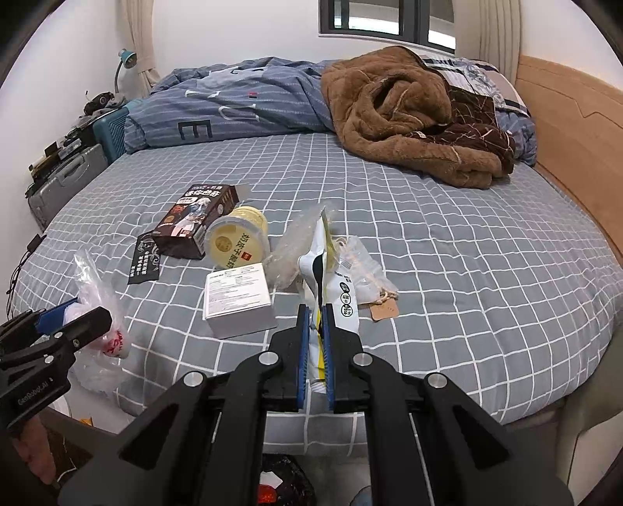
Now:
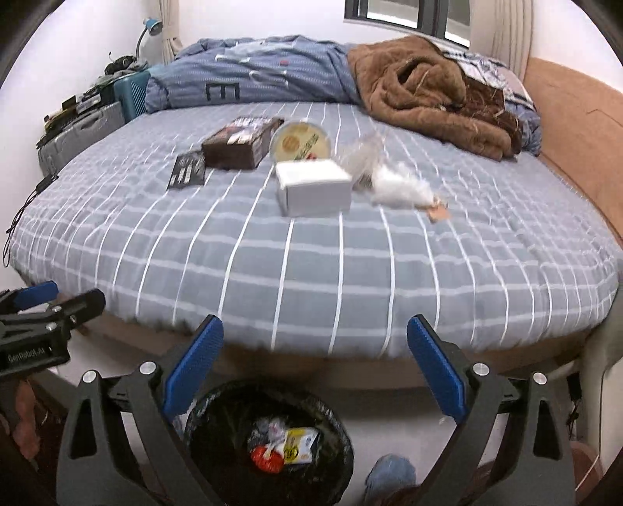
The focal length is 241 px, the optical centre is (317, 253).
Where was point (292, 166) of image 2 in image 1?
[220, 278]
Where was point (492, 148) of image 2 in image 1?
[479, 176]
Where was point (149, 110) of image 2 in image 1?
[129, 150]
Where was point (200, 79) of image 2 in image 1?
[172, 118]
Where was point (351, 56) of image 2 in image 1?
[323, 79]
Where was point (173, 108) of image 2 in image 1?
[151, 148]
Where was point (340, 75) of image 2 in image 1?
[313, 103]
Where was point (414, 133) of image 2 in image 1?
[389, 168]
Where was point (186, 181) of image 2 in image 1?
[143, 274]
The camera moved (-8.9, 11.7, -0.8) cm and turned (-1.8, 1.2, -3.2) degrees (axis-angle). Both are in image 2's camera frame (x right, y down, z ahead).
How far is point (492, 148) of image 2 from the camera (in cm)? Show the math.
In image 1: (479, 176)
Lens distortion: too large to triangulate
Depth ≈ 52.5 cm
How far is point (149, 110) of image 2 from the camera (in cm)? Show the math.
In image 1: (129, 150)
Lens distortion: too large to triangulate
Depth ≈ 77.8 cm
